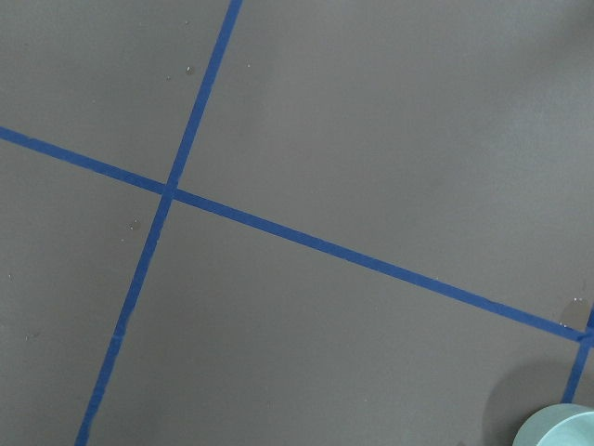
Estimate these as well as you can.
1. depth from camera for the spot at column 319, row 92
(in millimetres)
389 millimeters
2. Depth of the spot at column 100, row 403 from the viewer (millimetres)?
386 millimeters
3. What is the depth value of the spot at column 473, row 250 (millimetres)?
390 millimeters
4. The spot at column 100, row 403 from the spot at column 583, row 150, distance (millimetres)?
493 millimeters
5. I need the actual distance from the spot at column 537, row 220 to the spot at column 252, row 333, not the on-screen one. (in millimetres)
277 millimeters
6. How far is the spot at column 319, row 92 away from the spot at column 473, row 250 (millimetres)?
199 millimeters
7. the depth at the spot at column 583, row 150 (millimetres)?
391 millimeters
